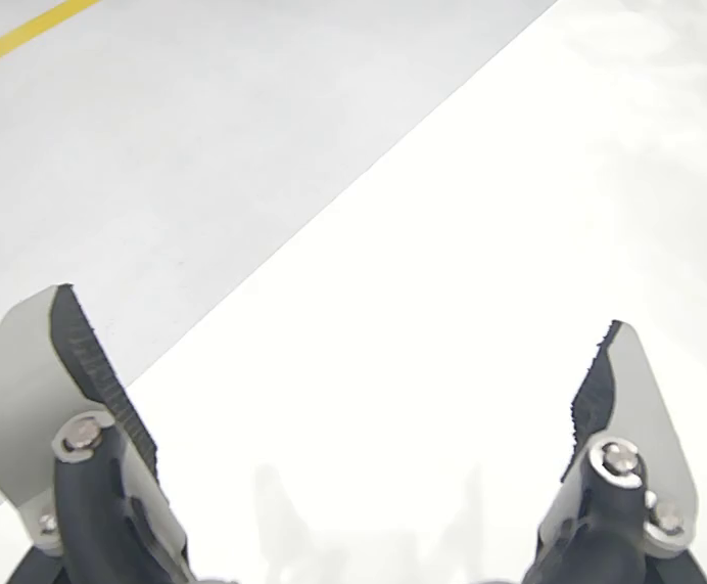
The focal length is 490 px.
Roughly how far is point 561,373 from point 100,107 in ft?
4.65

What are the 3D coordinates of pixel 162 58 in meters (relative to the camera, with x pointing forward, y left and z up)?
(1.436, 0.560, 0.684)

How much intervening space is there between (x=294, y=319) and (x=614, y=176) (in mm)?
294

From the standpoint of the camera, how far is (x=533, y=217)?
0.38 m

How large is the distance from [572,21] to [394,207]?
327 millimetres

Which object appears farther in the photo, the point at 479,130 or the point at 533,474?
the point at 479,130

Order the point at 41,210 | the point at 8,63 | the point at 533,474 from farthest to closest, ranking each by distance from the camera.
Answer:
the point at 8,63
the point at 41,210
the point at 533,474

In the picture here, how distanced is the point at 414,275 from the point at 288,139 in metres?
1.02

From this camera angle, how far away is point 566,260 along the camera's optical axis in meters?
0.36

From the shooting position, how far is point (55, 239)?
1.10 meters

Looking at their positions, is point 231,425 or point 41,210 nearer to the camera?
point 231,425

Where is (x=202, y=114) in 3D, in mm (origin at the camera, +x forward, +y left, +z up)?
(1318, 404, 477)

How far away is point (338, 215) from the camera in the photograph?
372 mm

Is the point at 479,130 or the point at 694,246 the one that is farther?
the point at 479,130

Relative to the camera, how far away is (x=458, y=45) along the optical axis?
1.48 meters

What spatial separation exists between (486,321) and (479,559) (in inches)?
5.77

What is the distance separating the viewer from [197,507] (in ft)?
0.86

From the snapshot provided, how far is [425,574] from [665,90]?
48.5cm

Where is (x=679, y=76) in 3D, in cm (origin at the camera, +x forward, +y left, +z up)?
(47.7, -32.8, 21.7)

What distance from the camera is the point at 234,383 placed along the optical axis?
0.30 meters

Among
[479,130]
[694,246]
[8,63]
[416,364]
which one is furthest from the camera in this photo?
[8,63]

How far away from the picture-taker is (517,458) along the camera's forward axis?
0.932ft

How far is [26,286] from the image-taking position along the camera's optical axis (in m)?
1.04
